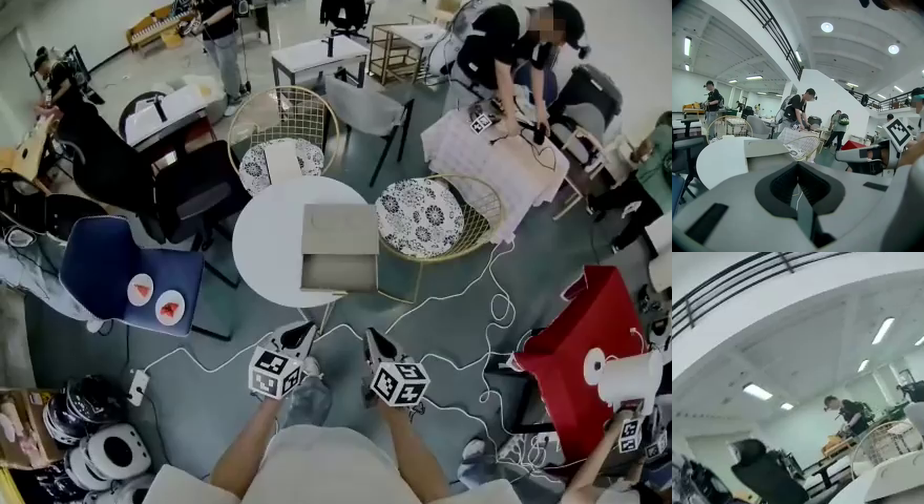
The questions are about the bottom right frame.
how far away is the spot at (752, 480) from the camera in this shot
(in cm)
92 centimeters
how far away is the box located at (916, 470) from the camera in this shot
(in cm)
29 centimeters
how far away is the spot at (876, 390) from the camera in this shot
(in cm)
518 centimeters
